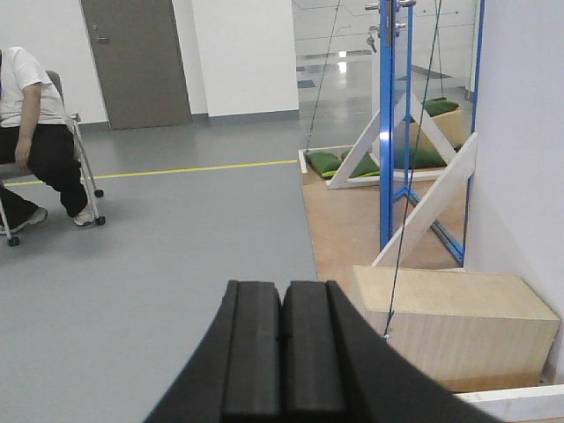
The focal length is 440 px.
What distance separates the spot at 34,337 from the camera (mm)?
I'd estimate 1642 mm.
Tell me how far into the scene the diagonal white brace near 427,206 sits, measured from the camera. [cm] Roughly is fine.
Around 159 cm.
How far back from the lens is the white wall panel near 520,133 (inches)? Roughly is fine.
48 in from the camera.
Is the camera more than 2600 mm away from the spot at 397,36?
no
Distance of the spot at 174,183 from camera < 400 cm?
yes
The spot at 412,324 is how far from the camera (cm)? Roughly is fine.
It's roughly 108 cm from the lens.
